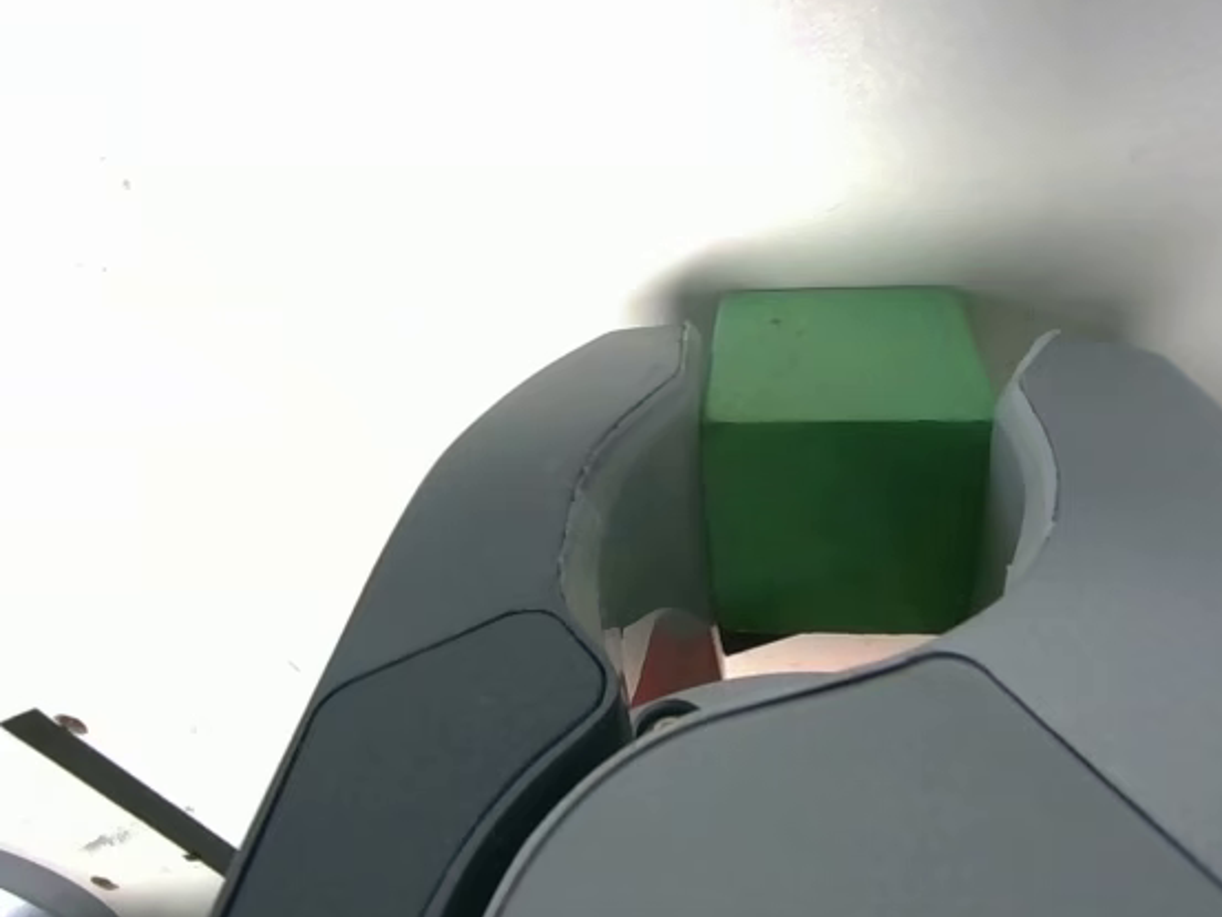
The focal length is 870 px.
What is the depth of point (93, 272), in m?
0.16
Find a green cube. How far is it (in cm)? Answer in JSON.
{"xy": [847, 418], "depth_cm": 11.0}
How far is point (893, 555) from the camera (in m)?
0.12
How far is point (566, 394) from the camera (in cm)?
10.3
